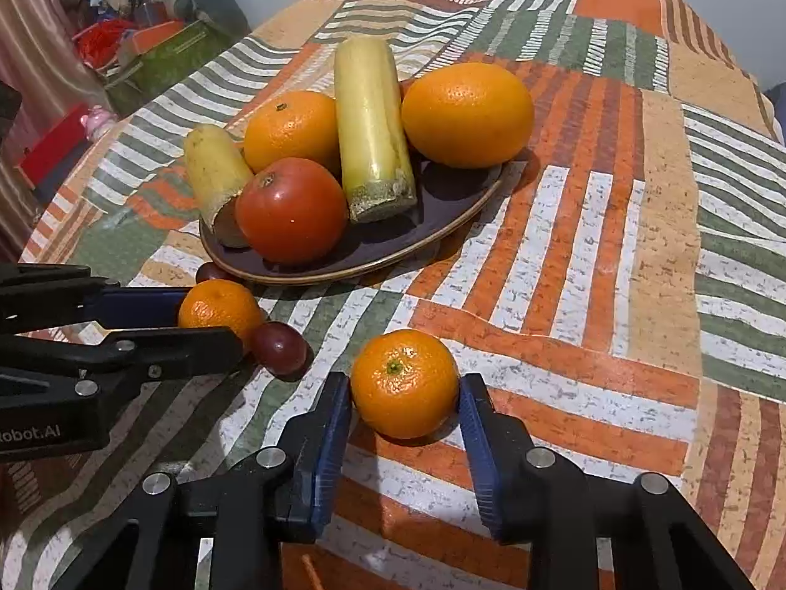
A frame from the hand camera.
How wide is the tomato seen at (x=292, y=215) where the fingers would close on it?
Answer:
It measures about 4.7cm.
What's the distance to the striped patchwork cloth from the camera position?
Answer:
The camera is 14.4cm from the striped patchwork cloth.
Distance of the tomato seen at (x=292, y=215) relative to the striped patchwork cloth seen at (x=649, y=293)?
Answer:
About 15.7cm apart.
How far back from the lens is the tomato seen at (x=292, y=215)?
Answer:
Looks like 15.2cm.
